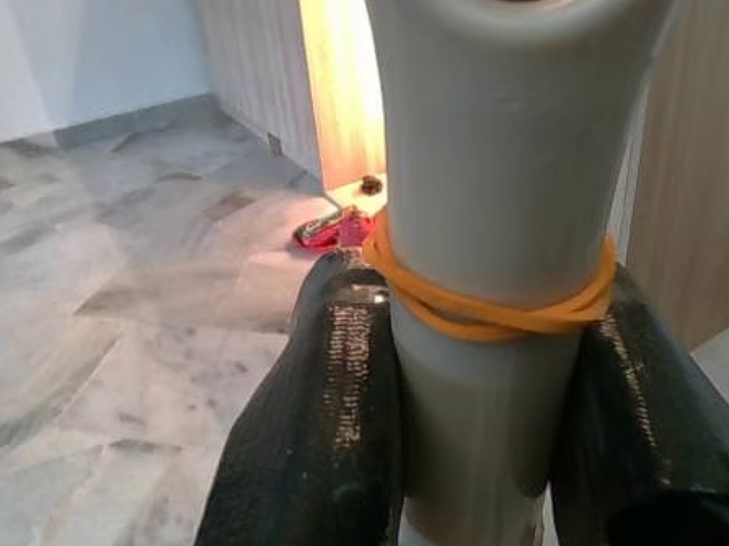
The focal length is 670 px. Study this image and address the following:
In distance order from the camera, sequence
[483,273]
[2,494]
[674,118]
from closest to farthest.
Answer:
[483,273] < [674,118] < [2,494]

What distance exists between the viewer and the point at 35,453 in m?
1.157

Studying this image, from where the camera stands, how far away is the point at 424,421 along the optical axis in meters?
0.073

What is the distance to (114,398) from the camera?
1246 mm

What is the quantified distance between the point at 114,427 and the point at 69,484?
119 millimetres

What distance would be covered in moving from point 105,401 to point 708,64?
112.9 centimetres

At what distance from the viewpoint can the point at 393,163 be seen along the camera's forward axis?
0.062 metres

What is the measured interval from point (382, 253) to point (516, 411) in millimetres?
22

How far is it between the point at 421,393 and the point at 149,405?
1.237 metres

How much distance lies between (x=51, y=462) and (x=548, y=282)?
1.234 m

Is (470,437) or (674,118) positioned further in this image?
(674,118)

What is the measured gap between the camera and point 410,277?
0.063 meters

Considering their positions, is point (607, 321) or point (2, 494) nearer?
point (607, 321)

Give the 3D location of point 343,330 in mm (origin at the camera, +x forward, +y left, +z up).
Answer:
(72, 2, -6)

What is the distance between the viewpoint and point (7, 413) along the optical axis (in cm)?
124.1

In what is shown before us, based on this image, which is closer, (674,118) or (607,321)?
(607,321)

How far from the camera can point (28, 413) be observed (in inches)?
48.65

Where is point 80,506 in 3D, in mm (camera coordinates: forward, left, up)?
(1061, 426, -351)

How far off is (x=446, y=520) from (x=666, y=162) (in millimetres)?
925

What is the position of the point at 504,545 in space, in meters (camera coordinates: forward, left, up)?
(0.087, -0.018, -0.035)

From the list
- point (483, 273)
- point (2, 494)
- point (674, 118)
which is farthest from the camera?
point (2, 494)

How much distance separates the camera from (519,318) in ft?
0.198

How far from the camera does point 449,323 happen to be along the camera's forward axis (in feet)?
0.205
